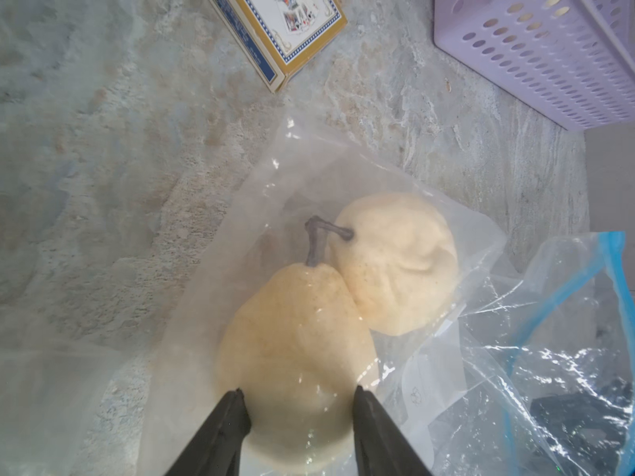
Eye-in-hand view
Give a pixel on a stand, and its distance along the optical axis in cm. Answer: no stand visible
